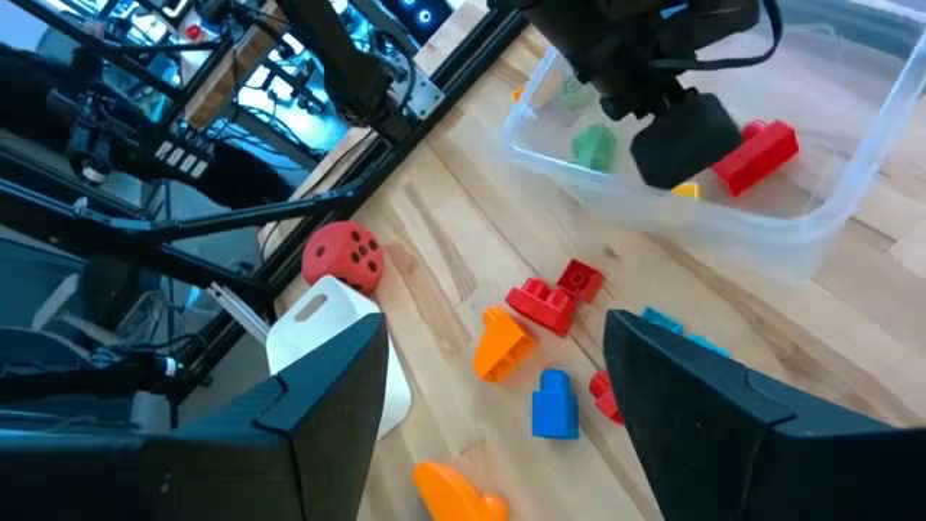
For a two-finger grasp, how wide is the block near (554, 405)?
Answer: About 38 mm.
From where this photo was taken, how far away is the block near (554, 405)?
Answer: Close to 412 mm.
